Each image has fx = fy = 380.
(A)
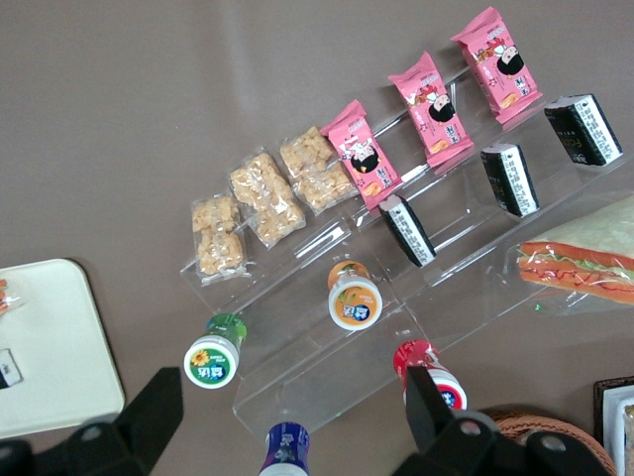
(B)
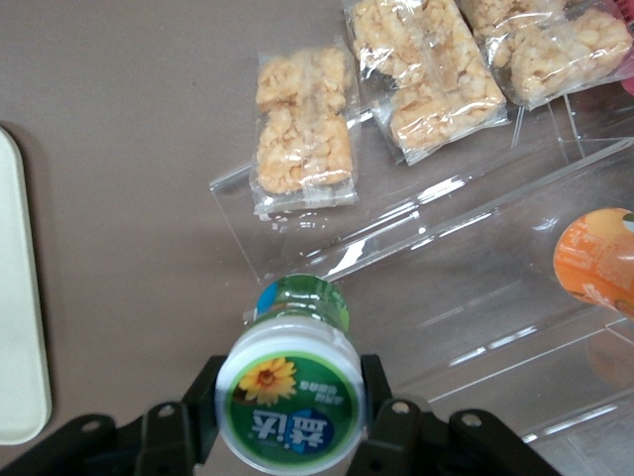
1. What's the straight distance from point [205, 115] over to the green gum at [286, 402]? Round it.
23 cm.
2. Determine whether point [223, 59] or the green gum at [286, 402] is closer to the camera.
The green gum at [286, 402].
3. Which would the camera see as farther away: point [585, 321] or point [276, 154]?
Point [585, 321].
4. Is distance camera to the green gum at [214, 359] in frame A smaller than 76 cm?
Yep.
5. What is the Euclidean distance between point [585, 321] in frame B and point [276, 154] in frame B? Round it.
28 cm.
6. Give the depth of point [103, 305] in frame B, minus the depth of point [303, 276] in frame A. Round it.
-25 cm.
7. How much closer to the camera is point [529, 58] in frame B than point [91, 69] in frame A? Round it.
28 cm.
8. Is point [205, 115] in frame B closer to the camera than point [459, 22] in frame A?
Yep.
